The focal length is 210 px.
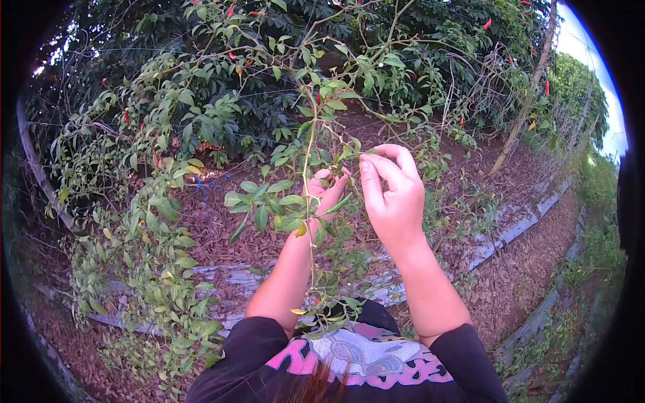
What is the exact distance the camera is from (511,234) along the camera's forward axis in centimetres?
156.0

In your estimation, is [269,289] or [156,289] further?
[269,289]

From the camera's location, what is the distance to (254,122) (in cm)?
207.9

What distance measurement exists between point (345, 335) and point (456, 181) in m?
2.611

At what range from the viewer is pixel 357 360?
22.0cm

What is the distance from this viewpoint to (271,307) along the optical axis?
1.052 feet

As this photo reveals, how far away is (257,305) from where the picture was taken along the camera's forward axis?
32.7 centimetres

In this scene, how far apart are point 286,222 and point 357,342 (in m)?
0.235

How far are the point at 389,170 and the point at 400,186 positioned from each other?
0.024 m

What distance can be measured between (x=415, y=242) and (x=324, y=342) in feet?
0.618

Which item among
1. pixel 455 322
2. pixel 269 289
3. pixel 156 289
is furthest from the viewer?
pixel 269 289

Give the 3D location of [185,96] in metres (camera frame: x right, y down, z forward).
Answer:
(-0.201, -0.159, 0.230)

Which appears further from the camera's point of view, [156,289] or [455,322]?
[455,322]

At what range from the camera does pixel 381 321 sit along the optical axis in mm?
460

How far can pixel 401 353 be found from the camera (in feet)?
0.743

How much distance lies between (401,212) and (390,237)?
3.7 centimetres

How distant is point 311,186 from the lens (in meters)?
0.341

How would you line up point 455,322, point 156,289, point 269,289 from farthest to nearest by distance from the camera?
point 269,289
point 455,322
point 156,289

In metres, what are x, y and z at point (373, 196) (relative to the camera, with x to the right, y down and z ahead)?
(0.063, -0.007, 0.234)

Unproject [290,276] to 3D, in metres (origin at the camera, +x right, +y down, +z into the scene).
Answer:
(-0.050, 0.127, 0.338)

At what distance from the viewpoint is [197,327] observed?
0.605 feet

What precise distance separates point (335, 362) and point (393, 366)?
0.079 meters
